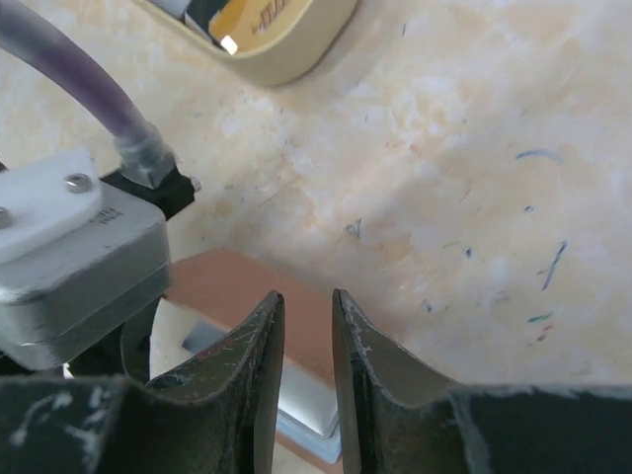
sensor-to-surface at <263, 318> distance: 4 inches.
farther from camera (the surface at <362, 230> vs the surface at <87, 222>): The surface at <362, 230>.
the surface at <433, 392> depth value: 3 inches.
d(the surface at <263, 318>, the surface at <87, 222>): 2 inches.
